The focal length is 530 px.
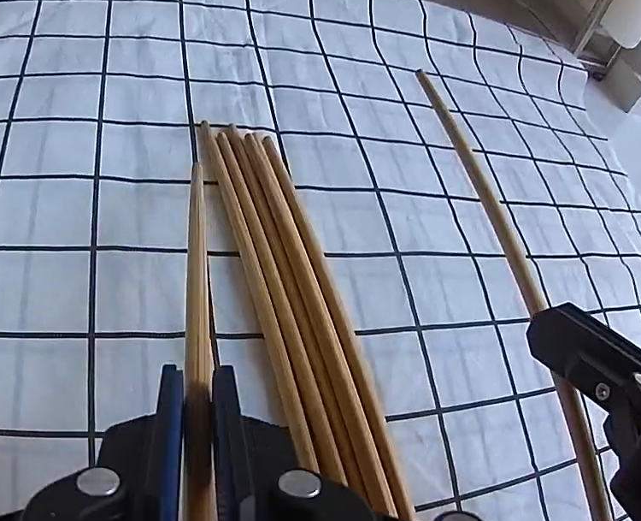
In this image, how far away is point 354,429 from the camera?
18.7 cm

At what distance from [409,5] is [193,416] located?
0.359 m

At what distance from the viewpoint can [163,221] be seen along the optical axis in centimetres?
21.7

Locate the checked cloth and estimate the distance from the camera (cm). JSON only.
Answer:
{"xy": [44, 121], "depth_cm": 22.4}

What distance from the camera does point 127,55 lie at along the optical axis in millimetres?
270

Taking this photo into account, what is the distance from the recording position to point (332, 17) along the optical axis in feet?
1.141

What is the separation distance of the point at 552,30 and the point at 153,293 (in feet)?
1.570

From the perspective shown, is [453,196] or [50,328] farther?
[453,196]

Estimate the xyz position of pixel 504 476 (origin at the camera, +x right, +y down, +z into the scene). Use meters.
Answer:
(0.085, 0.092, 0.206)

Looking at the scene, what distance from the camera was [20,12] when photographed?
10.29 inches

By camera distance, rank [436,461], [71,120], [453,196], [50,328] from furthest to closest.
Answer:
[453,196] → [71,120] → [436,461] → [50,328]

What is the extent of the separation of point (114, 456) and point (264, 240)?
0.484ft

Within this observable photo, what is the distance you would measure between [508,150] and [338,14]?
15.2 centimetres

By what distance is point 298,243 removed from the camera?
22.4 centimetres

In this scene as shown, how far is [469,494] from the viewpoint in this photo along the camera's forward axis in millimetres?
197

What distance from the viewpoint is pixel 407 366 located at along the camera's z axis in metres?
0.220

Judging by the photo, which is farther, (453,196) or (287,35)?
(287,35)

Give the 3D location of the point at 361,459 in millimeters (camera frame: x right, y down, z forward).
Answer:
(17, 72, 181)
